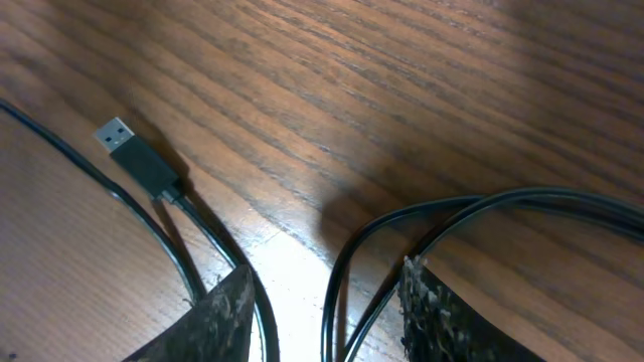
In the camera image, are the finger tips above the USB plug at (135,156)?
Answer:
no
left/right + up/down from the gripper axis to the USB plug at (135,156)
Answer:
left by 7.6 cm and up by 2.4 cm
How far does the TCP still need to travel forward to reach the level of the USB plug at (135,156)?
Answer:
5.4 cm
